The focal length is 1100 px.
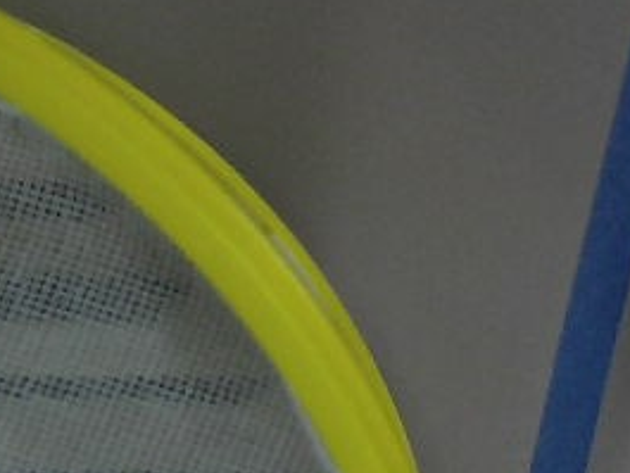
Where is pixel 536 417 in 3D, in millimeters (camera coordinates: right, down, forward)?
(39, 32, 194)

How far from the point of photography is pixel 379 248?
0.193 m

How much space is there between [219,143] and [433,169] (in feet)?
0.123

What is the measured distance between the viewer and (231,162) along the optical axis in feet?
0.630

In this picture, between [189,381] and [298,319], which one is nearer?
[298,319]

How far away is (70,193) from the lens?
155 mm

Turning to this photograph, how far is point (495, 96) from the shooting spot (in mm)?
192

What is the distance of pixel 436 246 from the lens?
19.3cm

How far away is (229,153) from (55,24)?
3.6cm

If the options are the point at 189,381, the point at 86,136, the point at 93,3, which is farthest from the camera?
the point at 93,3

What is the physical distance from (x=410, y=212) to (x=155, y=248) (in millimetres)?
54

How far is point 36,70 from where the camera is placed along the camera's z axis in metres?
0.119

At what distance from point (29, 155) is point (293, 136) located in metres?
0.052

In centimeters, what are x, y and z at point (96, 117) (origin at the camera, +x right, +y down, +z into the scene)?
(-2.3, -1.3, 11.8)

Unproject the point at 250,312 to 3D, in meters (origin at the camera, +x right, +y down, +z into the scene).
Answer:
(-0.007, 0.008, 0.122)

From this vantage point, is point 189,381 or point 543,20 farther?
point 543,20

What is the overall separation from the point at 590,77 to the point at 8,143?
3.92 inches

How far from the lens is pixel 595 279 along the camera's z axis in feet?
0.635

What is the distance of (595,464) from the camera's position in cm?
19.4

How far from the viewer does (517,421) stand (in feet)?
0.635

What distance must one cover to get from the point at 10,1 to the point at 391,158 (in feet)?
0.229

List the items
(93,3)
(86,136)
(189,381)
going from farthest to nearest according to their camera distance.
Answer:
(93,3) > (189,381) > (86,136)
